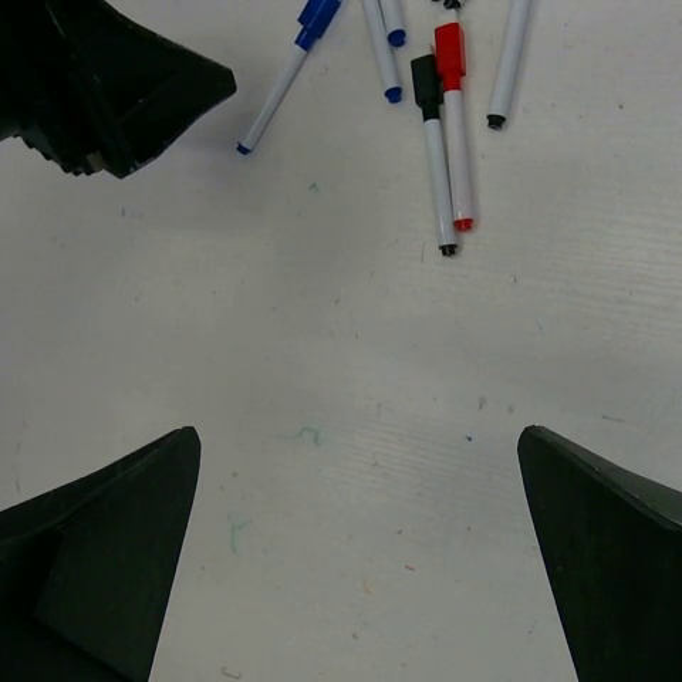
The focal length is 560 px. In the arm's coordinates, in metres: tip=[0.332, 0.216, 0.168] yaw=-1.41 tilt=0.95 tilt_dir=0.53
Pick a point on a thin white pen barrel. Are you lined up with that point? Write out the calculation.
Thin white pen barrel: at (297, 60)
Where the gripper would land if it went straight down: (496, 380)
Gap right in the picture ≈ -0.116 m
Gap up in the picture ≈ 0.187 m
Picture right, in the arm's axes = (cos(yaw), sin(yaw)) = (cos(-1.41), sin(-1.41)) = (0.160, -0.987)
Picture up, in the arm's axes = (-sin(yaw), cos(yaw)) = (0.987, 0.160)
Move = gap right × picture right + gap up × picture up = -0.116 × (0.160, -0.987) + 0.187 × (0.987, 0.160) = (0.166, 0.144) m
New position = tip + move = (0.332, 0.216) + (0.166, 0.144) = (0.498, 0.360) m
Length of the move = √(0.166² + 0.144²) = 0.220 m
Lined up (within 0.02 m)? 0.220 ≥ 0.02, so no
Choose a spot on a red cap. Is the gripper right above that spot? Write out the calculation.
Red cap: at (448, 34)
Where the gripper would land if it went straight down: (496, 380)
Gap right in the picture ≈ -0.021 m
Gap up in the picture ≈ 0.177 m
Picture right, in the arm's axes = (cos(yaw), sin(yaw)) = (cos(-1.41), sin(-1.41)) = (0.160, -0.987)
Picture up, in the arm's axes = (-sin(yaw), cos(yaw)) = (0.987, 0.160)
Move = gap right × picture right + gap up × picture up = -0.021 × (0.160, -0.987) + 0.177 × (0.987, 0.160) = (0.171, 0.049) m
New position = tip + move = (0.332, 0.216) + (0.171, 0.049) = (0.503, 0.265) m
Length of the move = √(0.171² + 0.049²) = 0.178 m
Lined up (within 0.02 m)? 0.178 ≥ 0.02, so no
